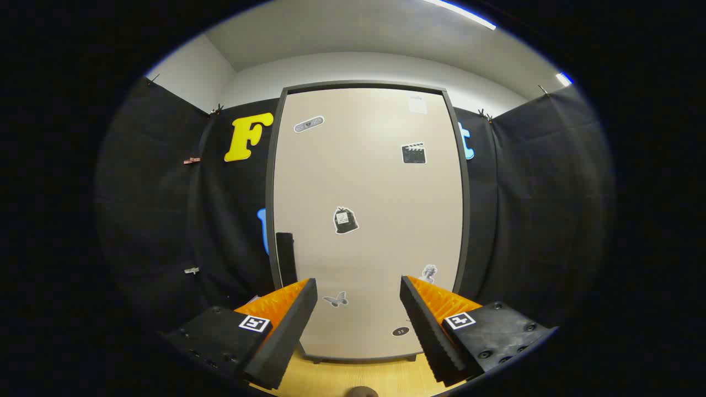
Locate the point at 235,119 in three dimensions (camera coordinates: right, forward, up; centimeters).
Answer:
(-69.2, 73.9, 56.0)

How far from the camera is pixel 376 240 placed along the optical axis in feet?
0.974

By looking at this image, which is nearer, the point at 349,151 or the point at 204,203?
the point at 349,151

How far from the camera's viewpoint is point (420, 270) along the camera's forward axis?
291 mm

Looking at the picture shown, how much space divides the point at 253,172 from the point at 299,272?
69.4 centimetres

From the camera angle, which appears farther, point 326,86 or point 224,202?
point 224,202

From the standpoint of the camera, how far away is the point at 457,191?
11.32 inches

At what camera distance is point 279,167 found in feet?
1.006

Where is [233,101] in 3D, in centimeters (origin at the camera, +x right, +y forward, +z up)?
(-79.1, 75.0, 76.2)

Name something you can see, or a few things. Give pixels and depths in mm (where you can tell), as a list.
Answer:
- cabinet (368, 221): 298 mm
- wooden floor (353, 377)

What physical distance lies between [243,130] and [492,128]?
1400mm

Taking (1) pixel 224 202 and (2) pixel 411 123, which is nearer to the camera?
(2) pixel 411 123

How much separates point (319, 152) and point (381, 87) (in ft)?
0.704

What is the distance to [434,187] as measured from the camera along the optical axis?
0.291m

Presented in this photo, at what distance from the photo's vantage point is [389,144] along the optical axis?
0.297 m

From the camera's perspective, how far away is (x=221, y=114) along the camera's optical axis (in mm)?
728

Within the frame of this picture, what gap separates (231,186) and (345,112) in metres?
0.770

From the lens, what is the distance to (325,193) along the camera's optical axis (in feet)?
0.990
